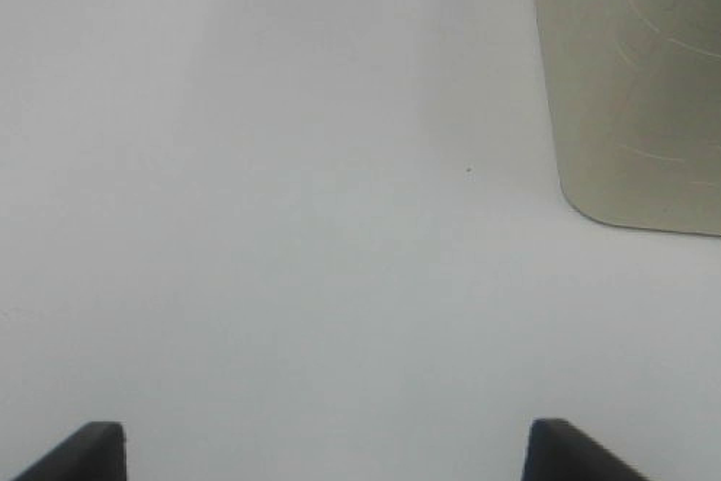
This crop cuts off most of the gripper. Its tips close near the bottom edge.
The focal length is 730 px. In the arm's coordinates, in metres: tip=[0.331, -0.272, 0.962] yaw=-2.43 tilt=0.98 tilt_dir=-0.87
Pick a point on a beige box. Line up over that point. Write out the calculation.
Beige box: at (673, 92)
Where the gripper would land: below the image
Error right in the image ~ 0.156 m
Error up in the image ~ 0.205 m
Image right, in the arm's axes = (cos(yaw), sin(yaw)) = (cos(-2.43), sin(-2.43)) = (-0.757, -0.653)
Image up, in the arm's axes = (-sin(yaw), cos(yaw)) = (0.653, -0.757)
Move = error right * image right + error up * image up = 0.156 * (-0.757, -0.653) + 0.205 * (0.653, -0.757) = (0.016, -0.257) m
Goal = tip + move = (0.331, -0.272) + (0.016, -0.257) = (0.347, -0.529) m
Length of the move = sqrt(0.016**2 + (-0.257)**2) = 0.257 m
Lined up to begin with (within 0.02 m)? 0.257 >= 0.02, so no
